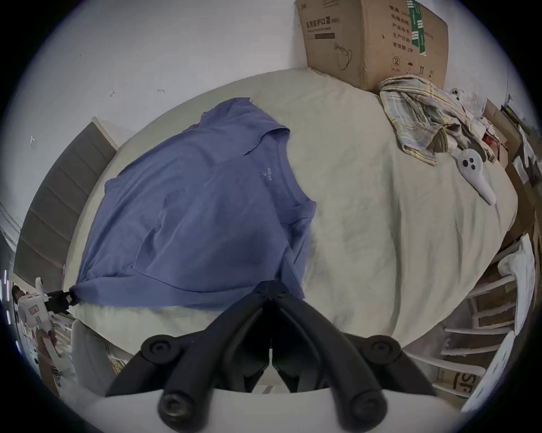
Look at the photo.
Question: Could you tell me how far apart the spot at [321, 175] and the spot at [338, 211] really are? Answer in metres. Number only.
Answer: 0.062

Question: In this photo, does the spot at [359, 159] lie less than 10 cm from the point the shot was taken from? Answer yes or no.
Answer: no

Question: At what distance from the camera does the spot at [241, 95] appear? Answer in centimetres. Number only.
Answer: 48.4

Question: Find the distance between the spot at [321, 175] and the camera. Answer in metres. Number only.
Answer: 0.212

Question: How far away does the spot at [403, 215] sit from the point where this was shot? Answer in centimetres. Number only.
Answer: 15.4

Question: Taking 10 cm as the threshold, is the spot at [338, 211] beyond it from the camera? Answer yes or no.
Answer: yes

